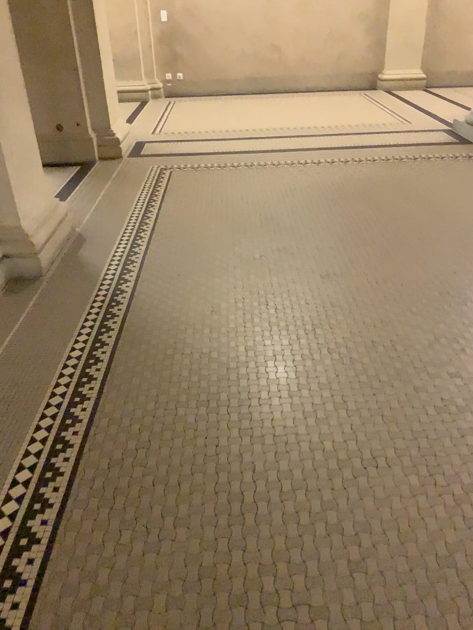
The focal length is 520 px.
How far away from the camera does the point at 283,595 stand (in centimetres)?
131

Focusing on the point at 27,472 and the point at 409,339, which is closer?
the point at 27,472

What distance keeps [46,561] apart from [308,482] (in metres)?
0.78

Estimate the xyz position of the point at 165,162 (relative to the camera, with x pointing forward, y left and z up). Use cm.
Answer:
(493, 67, 138)

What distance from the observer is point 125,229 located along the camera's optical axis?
3498 millimetres

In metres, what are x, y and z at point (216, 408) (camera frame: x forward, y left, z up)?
(1.93, 0.07, -0.37)

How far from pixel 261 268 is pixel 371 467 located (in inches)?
58.6

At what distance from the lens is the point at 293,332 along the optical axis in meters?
2.35

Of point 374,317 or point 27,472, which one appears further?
point 374,317

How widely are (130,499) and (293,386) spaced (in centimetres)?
75

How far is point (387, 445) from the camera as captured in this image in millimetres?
1735

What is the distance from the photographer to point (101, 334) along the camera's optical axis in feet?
7.83

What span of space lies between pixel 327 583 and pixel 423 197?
316 cm

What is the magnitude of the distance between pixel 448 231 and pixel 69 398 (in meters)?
2.49

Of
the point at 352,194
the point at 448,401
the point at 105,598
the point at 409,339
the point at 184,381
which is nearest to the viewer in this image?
the point at 105,598

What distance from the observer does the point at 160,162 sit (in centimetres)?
494

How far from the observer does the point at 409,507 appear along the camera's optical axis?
5.00 ft

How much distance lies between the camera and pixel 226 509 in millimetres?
1537

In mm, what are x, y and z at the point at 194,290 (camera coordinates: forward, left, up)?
(2725, 213, 93)

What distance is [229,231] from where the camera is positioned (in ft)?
11.1

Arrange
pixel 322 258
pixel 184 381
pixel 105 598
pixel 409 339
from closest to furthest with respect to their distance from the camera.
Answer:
1. pixel 105 598
2. pixel 184 381
3. pixel 409 339
4. pixel 322 258

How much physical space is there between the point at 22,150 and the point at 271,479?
2.23m

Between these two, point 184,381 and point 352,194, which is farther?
point 352,194
